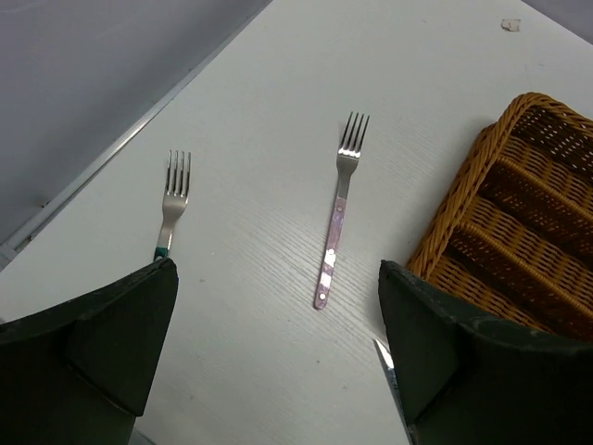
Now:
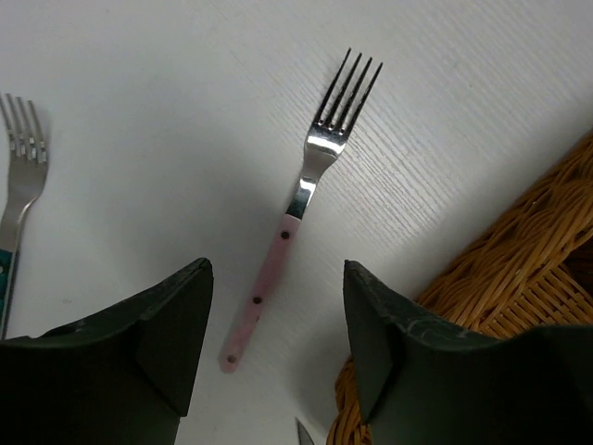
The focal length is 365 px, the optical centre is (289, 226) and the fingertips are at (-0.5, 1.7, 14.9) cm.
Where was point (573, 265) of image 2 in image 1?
[480, 192]
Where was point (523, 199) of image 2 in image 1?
[461, 168]
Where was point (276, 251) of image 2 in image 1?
[336, 219]
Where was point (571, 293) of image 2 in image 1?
[484, 204]
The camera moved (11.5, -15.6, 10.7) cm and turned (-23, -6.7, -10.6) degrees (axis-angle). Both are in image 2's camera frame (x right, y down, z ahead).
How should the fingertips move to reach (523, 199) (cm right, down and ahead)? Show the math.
In image 1: (461, 168)
Lens distortion: small
Corrected for the turn = (461, 168) rotated by (23, 6.7, 10.6) degrees = (573, 35)
Parallax in y = 35 − 199 = -164 px
Pixels from centre = 35 − 226 = -191 px
Depth = (focal length × move down − pixels from centre × move ahead) ÷ parallax = (365 × (-15.6) − (-191) × 10.7) ÷ (-164) = (-5694 − (-2043.7)) ÷ (-164) = -3650.3 ÷ (-164) = 22.3 cm
Right of the camera ≈ 14.5 cm
Down from the camera ≈ -1.6 cm
Offset = (right, down, depth) − fingertips = (14.5, -1.6, 22.3) − (-0.5, 1.7, 14.9) = (15.0, -3.3, 7.4) cm
Between the fingers? no
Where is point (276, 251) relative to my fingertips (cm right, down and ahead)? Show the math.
In image 1: (336, 219)
Lens distortion: small
Corrected for the turn = (336, 219) rotated by (23, 6.7, 10.6) degrees = (402, 76)
Parallax in y = 76 − 251 = -175 px
Pixels from centre = 76 − 226 = -150 px
Depth = (focal length × move down − pixels from centre × move ahead) ÷ parallax = (365 × (-15.6) − (-150) × 10.7) ÷ (-175) = (-5694 − (-1605)) ÷ (-175) = -4089 ÷ (-175) = 23.4 cm
Right of the camera = (x − centre x) × depth ÷ focal length = (276 − 289) × 23.4 ÷ 365 = -0.8 cm
Down from the camera = (y − centre y) × depth ÷ focal length = (251 − 226) × 23.4 ÷ 365 = 1.6 cm
Offset = (right, down, depth) − fingertips = (-0.8, 1.6, 23.4) − (-0.5, 1.7, 14.9) = (-0.3, -0.1, 8.5) cm
Between the fingers? no
